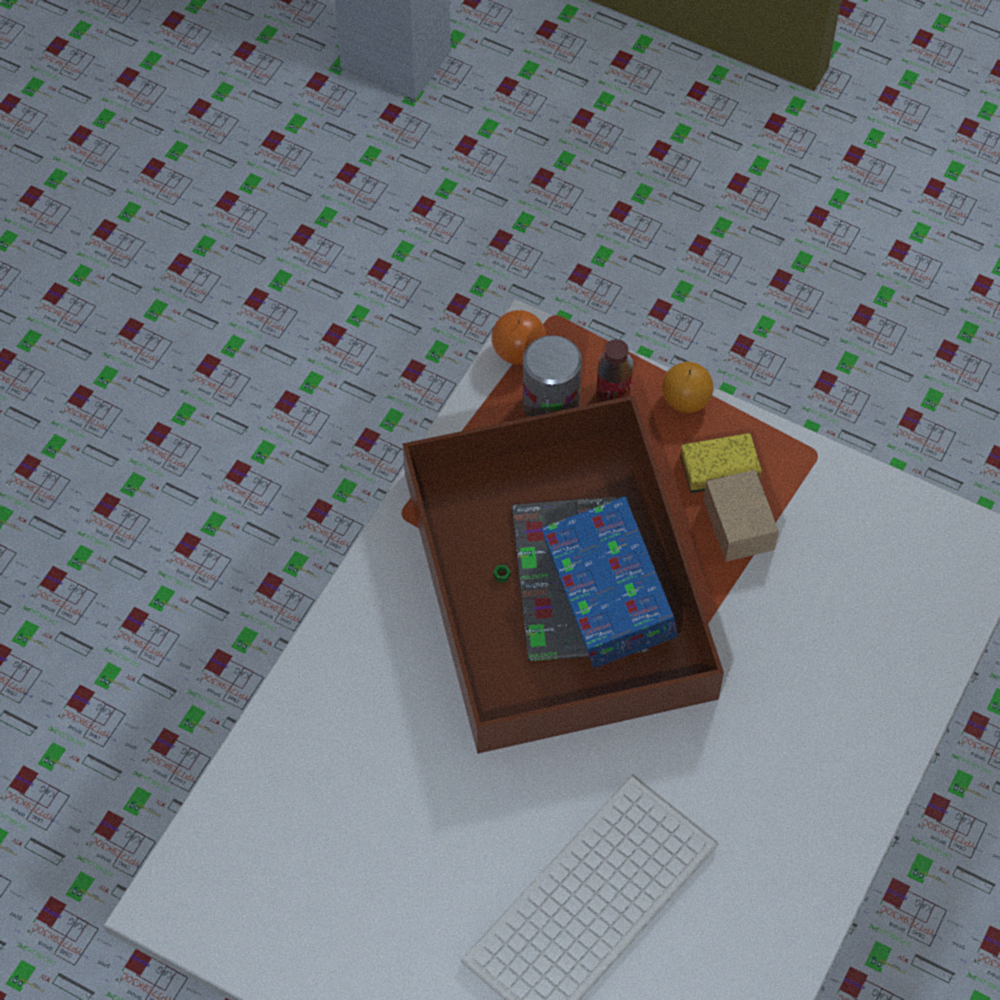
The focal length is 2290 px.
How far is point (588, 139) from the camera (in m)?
4.350
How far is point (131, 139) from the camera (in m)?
4.350
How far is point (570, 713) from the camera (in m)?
2.699
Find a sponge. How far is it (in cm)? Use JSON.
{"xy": [718, 459], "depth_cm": 291.0}
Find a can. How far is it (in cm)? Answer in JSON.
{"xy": [551, 376], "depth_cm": 287.2}
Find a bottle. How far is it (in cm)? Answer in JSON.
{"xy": [614, 372], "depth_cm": 290.5}
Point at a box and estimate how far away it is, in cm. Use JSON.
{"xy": [610, 582], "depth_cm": 275.6}
